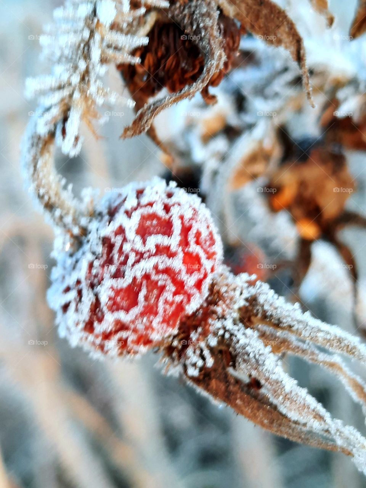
To grasp the frost covered stem near (48, 181), the gripper must open about 0.3cm.
Measured from the camera, the frost covered stem near (48, 181) is 4.2cm away.
